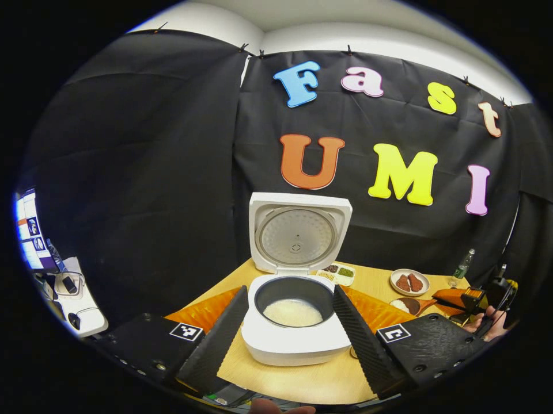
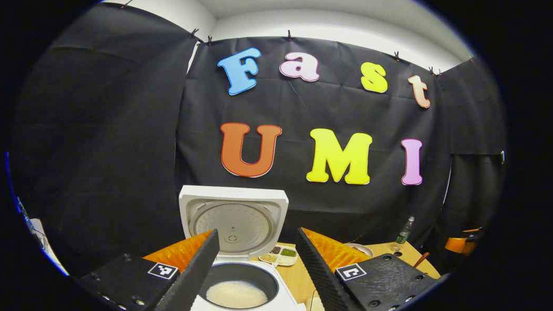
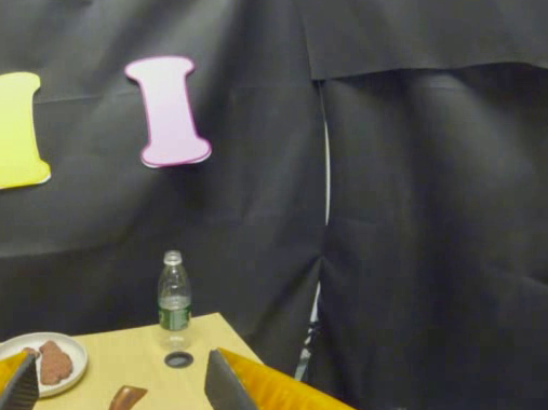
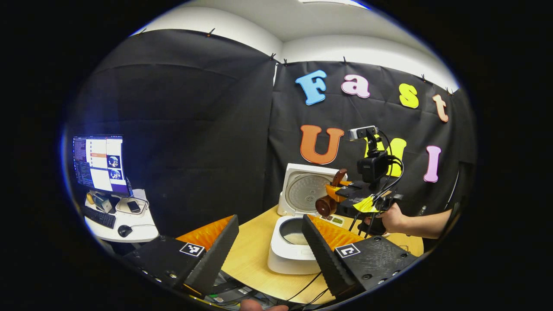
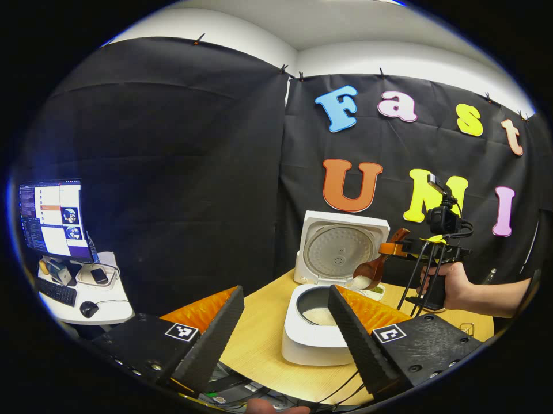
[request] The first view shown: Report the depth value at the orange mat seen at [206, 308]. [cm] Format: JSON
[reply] {"result_cm": 9.8}
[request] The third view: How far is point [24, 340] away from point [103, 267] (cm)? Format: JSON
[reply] {"result_cm": 27.1}
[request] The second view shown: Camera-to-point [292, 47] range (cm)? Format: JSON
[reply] {"result_cm": 80.5}
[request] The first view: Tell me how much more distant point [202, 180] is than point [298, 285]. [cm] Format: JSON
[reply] {"result_cm": 34.2}
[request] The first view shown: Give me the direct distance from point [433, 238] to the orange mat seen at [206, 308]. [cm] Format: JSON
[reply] {"result_cm": 97.4}
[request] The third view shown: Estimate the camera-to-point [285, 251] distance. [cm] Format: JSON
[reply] {"result_cm": 98.6}
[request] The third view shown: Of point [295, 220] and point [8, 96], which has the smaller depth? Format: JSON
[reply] {"result": "point [8, 96]"}
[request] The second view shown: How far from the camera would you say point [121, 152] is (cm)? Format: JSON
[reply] {"result_cm": 46.0}
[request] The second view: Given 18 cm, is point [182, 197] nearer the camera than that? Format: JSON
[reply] {"result": false}
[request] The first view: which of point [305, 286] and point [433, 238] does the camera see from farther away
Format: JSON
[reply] {"result": "point [433, 238]"}
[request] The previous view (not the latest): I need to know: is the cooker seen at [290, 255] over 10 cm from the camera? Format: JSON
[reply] {"result": true}
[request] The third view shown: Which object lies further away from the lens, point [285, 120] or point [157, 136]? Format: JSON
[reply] {"result": "point [285, 120]"}
